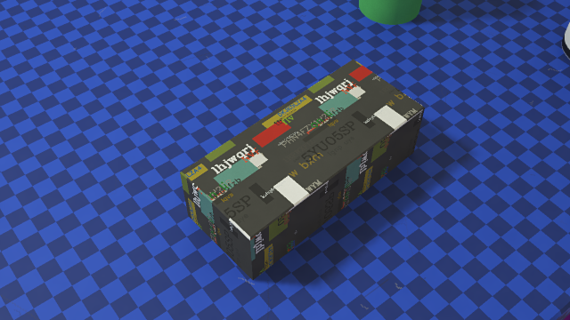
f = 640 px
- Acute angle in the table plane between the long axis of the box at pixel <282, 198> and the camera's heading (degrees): 47 degrees
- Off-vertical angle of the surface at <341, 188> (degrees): 0 degrees
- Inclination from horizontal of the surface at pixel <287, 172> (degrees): 0 degrees
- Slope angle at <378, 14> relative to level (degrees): 87 degrees
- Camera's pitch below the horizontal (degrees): 50 degrees
